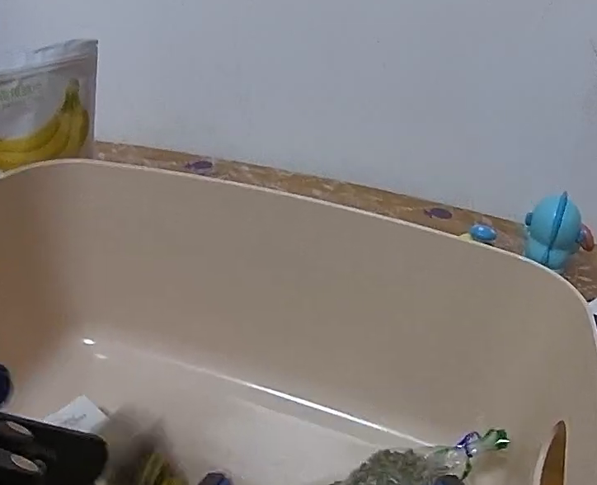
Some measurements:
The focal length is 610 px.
From the viewpoint of this photo, the spot at pixel (200, 360) is 34.8 cm away.
The depth at the spot at pixel (103, 203) is 33.1 cm.
From the camera's viewpoint, the farther of the spot at pixel (284, 357) and the spot at pixel (330, 93) is the spot at pixel (330, 93).
The spot at pixel (589, 213) is more remote from the camera than the spot at pixel (367, 311) by 26.1 cm.
The depth at the spot at pixel (265, 386) is 33.5 cm.
